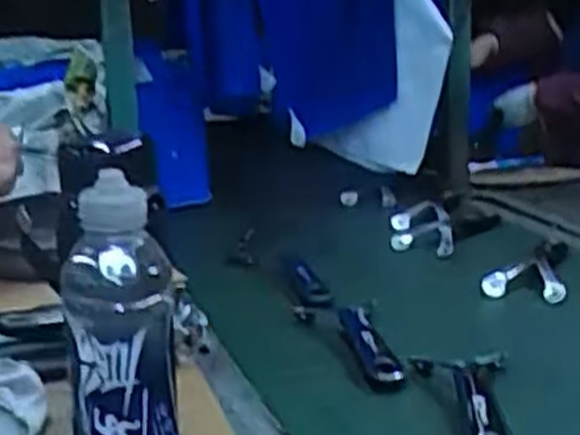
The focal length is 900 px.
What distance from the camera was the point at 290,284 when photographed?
1.021 meters

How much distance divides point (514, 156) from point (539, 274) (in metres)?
0.745

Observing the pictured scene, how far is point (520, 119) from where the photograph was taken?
164.5 cm

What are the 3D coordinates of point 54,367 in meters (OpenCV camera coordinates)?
(-0.214, 0.136, 0.830)

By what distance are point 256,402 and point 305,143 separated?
0.758 meters

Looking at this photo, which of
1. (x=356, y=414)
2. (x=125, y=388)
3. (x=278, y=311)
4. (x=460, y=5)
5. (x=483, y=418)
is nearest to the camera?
(x=125, y=388)

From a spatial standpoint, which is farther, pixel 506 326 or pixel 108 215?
pixel 506 326

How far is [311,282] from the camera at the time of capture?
1.007 m

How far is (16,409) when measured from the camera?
0.711 m

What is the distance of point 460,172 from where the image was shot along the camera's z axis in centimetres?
151.0

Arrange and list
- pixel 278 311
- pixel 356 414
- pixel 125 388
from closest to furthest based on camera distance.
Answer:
pixel 125 388, pixel 356 414, pixel 278 311

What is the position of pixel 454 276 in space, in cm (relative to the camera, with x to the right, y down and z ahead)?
(21.5, 7.7, 117.3)

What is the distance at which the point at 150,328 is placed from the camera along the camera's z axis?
561 millimetres

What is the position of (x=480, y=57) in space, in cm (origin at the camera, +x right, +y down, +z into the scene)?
(39.9, -33.5, 187.4)

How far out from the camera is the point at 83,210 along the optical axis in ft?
1.867

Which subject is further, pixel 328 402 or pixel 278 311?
pixel 278 311

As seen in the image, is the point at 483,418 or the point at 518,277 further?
the point at 518,277

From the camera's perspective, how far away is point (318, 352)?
0.861 m

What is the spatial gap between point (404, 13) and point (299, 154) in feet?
0.929

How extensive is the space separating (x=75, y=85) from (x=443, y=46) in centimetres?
56.0

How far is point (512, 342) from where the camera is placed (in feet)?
3.257

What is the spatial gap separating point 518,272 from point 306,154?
551 millimetres

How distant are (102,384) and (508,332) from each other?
56.1 centimetres
